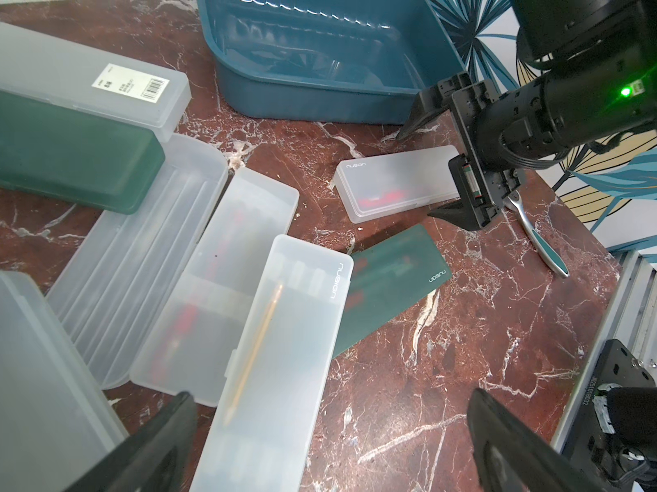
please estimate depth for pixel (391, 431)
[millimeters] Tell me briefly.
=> Looking through the camera, pixel (391, 431) is about 254mm away.
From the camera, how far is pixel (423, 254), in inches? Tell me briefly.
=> Pixel (423, 254) lies at roughly 12.2in from the camera.
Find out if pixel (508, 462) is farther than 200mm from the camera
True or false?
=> false
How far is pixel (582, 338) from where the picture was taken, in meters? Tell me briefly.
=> The depth of pixel (582, 338) is 0.369m.
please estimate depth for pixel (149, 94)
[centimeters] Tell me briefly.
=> The distance between the lens and pixel (149, 94) is 26.0cm.
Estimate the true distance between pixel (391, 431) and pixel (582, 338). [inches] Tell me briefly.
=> Going straight from pixel (391, 431) to pixel (582, 338) covers 12.2in.
